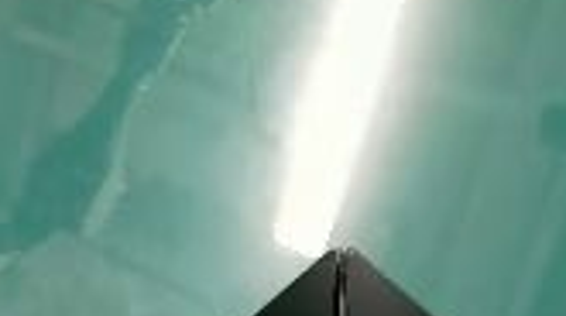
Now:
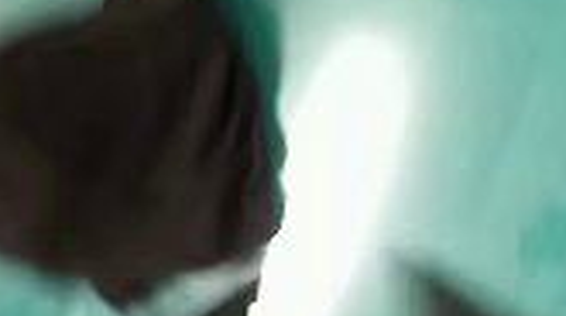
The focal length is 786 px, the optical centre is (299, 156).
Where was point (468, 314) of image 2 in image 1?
on the gripper
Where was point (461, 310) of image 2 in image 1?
on the gripper
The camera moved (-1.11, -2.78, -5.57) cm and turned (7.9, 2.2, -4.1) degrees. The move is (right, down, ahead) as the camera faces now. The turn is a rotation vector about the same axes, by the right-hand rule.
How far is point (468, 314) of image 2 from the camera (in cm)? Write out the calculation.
Match in image 1: it moves with the camera, so can't triangulate
Depth ~ 13.1 cm
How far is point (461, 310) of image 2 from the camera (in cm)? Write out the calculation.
Match in image 1: it moves with the camera, so can't triangulate
Depth ~ 13.3 cm
